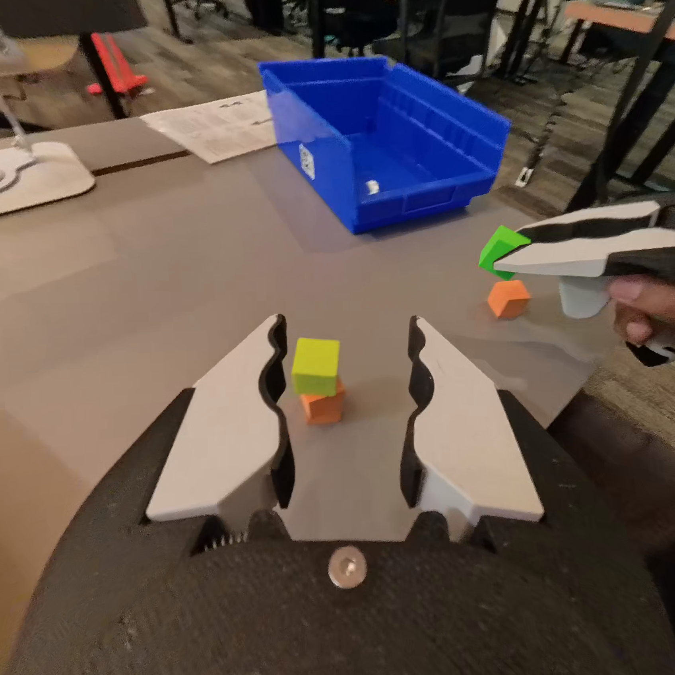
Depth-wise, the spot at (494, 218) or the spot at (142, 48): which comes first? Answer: The spot at (494, 218).
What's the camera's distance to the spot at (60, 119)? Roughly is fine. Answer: 212 centimetres.
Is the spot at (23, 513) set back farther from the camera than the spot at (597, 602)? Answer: Yes.
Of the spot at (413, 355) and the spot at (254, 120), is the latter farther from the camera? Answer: Yes.
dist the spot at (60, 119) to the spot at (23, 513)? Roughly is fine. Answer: 282 centimetres.
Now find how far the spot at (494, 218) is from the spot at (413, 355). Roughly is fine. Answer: 40 centimetres.
